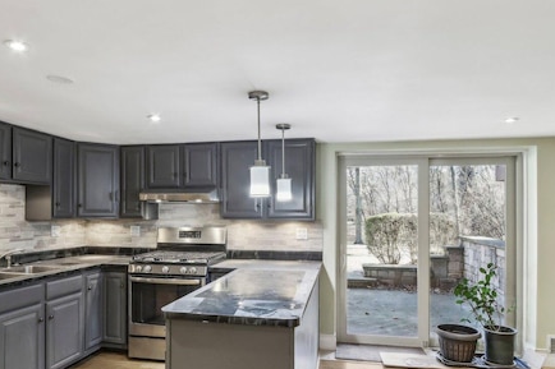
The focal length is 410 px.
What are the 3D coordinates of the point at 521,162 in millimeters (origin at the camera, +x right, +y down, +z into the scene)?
(2429, -200, 4266)

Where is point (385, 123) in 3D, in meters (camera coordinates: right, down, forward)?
(0.86, -0.48, 3.41)

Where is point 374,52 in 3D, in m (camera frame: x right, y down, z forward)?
(0.44, -0.60, 1.97)

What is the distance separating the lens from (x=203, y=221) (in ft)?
14.3

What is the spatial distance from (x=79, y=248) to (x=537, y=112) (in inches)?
176

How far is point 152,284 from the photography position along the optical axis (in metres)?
3.69

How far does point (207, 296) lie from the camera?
6.98ft

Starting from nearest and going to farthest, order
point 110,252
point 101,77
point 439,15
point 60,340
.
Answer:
1. point 439,15
2. point 101,77
3. point 60,340
4. point 110,252

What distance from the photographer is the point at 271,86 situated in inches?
95.0

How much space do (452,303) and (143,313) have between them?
3.14m

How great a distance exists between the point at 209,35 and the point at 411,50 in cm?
91

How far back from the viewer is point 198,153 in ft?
13.7

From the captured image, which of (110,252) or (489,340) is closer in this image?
(489,340)

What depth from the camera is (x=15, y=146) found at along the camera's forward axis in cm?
329

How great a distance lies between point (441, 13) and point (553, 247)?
10.7 ft

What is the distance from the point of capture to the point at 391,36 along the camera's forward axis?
1802 millimetres

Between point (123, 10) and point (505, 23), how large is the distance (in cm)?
147

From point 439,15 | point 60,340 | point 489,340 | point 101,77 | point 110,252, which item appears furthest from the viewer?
point 110,252

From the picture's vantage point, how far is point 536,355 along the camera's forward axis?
3.81 metres

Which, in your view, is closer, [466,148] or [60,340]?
[60,340]

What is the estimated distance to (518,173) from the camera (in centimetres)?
426

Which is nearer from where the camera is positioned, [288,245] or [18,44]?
[18,44]

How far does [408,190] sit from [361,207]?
52 centimetres
